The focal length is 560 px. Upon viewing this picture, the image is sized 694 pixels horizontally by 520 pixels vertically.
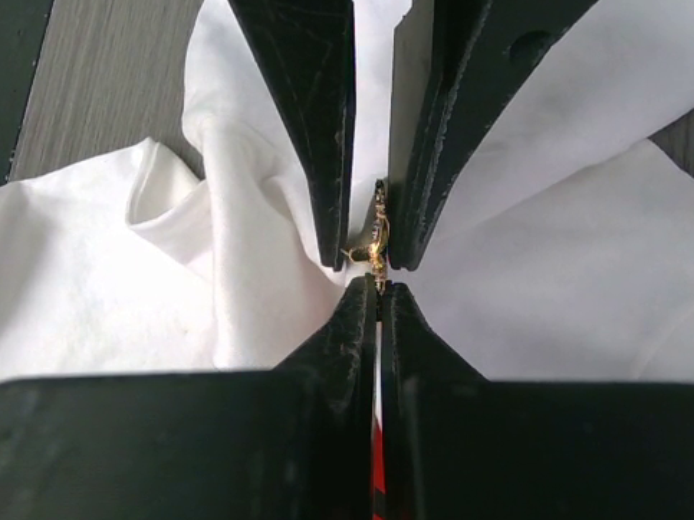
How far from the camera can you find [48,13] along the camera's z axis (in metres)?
0.301

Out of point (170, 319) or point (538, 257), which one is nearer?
point (538, 257)

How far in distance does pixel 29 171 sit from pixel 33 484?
0.988ft

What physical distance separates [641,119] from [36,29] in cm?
30.0

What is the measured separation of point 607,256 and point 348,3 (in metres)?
0.143

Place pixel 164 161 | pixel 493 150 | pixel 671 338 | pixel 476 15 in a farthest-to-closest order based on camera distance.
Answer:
pixel 164 161 > pixel 493 150 > pixel 671 338 > pixel 476 15

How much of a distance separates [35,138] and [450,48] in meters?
0.263

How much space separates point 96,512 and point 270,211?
0.578 ft

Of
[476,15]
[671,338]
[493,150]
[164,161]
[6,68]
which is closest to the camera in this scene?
[476,15]

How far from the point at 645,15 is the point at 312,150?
15.3 centimetres

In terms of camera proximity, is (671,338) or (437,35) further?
(671,338)

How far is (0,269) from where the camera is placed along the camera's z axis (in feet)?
0.909

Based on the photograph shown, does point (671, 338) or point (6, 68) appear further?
point (6, 68)

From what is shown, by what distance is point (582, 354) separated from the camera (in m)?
0.188

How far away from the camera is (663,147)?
186 millimetres

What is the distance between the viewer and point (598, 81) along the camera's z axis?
193 millimetres

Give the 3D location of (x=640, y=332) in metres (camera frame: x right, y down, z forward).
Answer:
(0.098, 0.024, 0.182)

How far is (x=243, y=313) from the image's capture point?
0.599 ft

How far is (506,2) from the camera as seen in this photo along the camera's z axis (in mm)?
83

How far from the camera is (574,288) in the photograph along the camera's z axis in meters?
0.191

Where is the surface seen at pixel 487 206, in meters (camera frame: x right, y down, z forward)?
(0.052, -0.020, 0.204)

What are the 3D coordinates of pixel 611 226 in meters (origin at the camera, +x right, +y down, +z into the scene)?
(0.092, -0.012, 0.188)

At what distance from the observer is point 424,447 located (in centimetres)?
3.6
